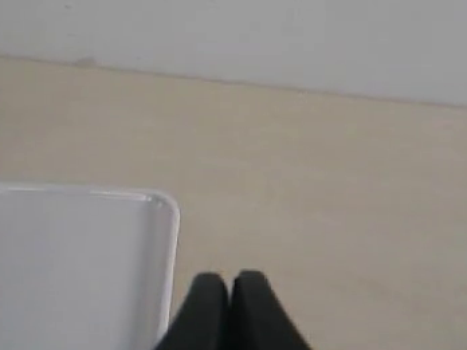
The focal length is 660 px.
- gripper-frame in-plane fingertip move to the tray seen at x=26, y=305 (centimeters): 14.2 to the left / 19.2 down
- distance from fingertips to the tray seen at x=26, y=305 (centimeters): 37.6
